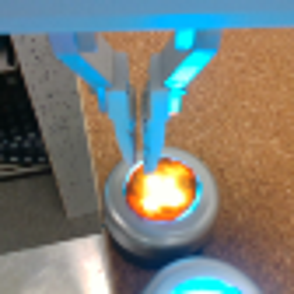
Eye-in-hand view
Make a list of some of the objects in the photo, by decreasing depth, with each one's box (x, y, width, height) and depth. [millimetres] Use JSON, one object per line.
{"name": "black keyboard", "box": [0, 66, 49, 112], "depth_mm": 1649}
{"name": "round silver metal container", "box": [105, 147, 112, 112], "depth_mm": 195}
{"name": "round silver metal container", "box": [144, 256, 118, 38], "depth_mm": 177}

